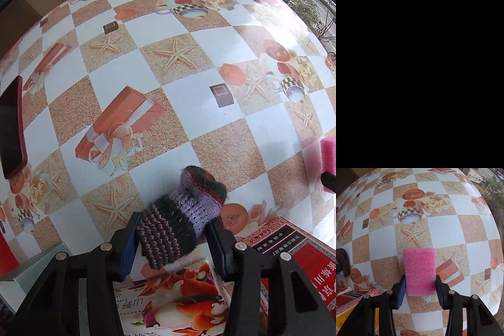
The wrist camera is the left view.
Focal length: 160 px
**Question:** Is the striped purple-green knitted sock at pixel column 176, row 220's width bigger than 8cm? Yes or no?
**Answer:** No.

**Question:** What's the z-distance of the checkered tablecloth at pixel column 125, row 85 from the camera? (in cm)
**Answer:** 14.0cm.

